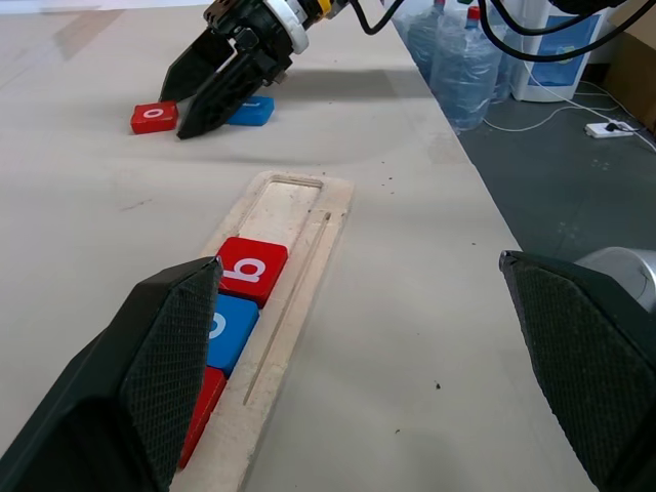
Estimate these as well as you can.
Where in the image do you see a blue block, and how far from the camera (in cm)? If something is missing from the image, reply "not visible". (251, 110), 27.0 cm
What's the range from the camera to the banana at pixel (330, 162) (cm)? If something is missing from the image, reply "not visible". not visible
